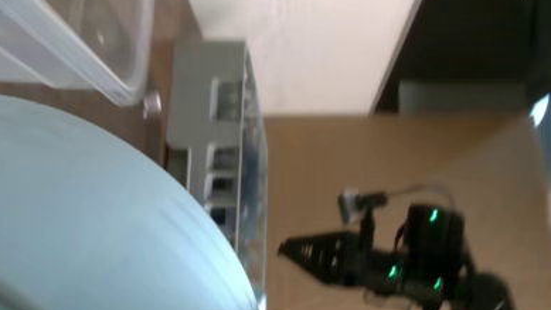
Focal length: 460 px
1. Quick one: the spot at <390, 4> or the spot at <438, 62>, which is farther out from the camera?
the spot at <438, 62>
2. I'd like to know which is nearer the camera: the spot at <128, 96> or the spot at <323, 184>.
the spot at <128, 96>
3. Distance of the spot at <326, 207> from the lens, in mm?
1167 mm
4. Between the spot at <353, 21> and the spot at <384, 132>, which is further from where the shot was taken?
the spot at <384, 132>
5. What's the spatial distance between the spot at <128, 96> and the spot at <326, 207>, in mm?
998 mm
6. Tell me how far it is between the spot at <353, 21> and the spot at <384, 132>. I need it in mm.
474 mm
